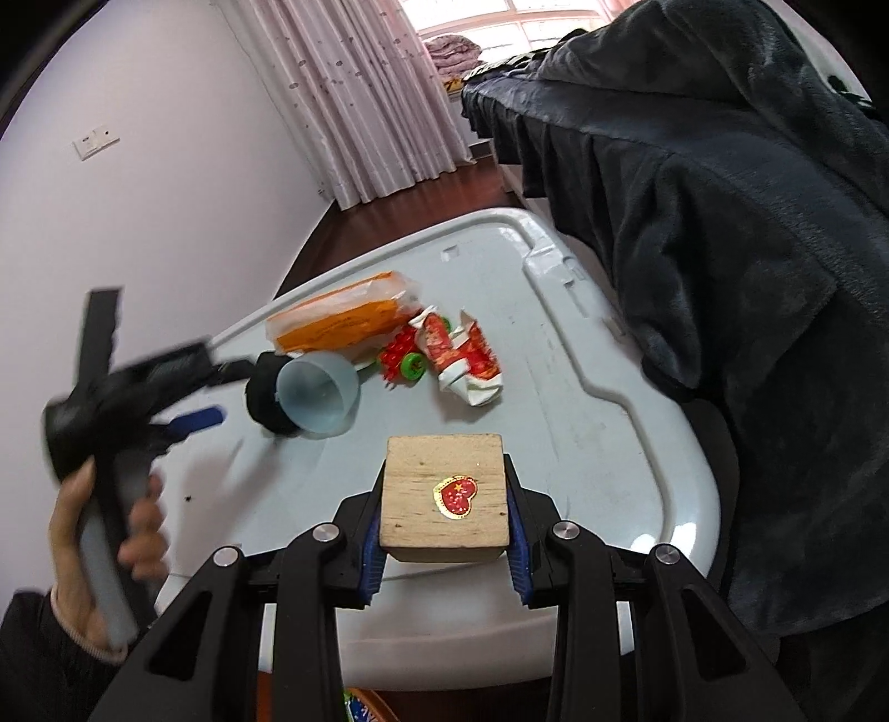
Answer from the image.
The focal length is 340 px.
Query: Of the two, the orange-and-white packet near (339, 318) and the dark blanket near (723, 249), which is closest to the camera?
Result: dark blanket
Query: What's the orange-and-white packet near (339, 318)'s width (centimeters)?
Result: 4.4
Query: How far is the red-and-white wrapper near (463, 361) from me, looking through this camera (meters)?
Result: 0.209
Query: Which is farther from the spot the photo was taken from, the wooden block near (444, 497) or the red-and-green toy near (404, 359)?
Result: red-and-green toy
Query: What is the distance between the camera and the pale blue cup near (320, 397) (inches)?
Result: 10.2
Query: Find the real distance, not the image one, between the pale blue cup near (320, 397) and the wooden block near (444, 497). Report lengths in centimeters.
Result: 19.8
